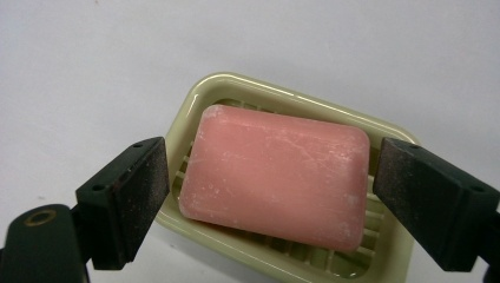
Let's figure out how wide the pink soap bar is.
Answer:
5.1 centimeters
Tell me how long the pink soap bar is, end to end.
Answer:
7.5 centimeters
